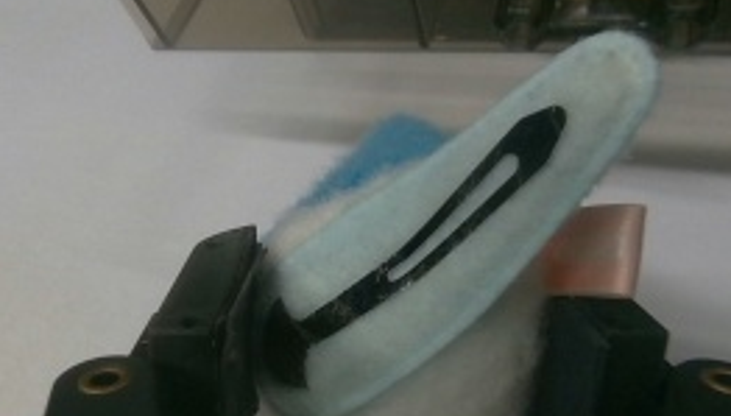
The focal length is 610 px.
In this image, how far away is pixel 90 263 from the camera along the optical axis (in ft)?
0.71

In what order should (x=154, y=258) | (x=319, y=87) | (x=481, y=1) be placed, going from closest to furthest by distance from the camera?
1. (x=481, y=1)
2. (x=154, y=258)
3. (x=319, y=87)

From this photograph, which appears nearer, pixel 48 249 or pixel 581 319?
pixel 581 319

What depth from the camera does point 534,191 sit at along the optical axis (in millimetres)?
78

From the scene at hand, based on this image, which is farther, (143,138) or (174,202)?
(143,138)

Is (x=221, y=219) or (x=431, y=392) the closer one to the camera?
(x=431, y=392)

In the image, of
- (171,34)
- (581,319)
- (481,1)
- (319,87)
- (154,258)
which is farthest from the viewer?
(319,87)

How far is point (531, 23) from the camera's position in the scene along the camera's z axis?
0.11m

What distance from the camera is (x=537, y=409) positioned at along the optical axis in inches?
3.44

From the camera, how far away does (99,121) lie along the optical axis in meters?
0.27

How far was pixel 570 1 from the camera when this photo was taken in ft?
0.37

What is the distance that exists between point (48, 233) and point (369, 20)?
0.17 metres

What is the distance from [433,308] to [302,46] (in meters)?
0.09

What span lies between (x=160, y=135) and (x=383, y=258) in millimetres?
193

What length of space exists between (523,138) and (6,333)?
0.658ft

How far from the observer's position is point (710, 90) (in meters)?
0.20

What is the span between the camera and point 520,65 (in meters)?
0.22

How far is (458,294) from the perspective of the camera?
7.8 centimetres

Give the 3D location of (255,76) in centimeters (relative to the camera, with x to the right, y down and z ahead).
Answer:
(-4.7, -5.6, 25.9)

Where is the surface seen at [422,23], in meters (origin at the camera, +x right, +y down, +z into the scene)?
(0.012, -0.039, 0.131)

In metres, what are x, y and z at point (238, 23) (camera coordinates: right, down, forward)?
(-0.031, -0.045, 0.149)

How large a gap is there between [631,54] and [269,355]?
0.06m

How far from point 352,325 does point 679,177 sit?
5.35 inches
